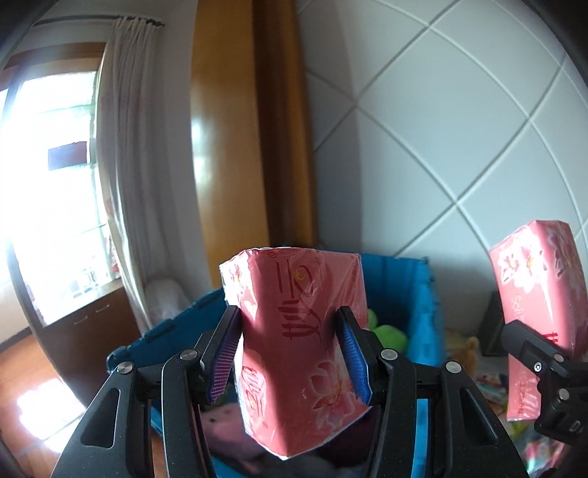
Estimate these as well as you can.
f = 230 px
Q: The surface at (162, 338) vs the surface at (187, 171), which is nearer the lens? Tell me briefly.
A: The surface at (162, 338) is the nearer one.
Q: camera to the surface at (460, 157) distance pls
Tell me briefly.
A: Depth: 458 millimetres.
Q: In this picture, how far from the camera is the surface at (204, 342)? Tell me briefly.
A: 81 millimetres or so.
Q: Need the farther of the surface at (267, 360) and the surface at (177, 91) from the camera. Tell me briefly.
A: The surface at (177, 91) is more distant.
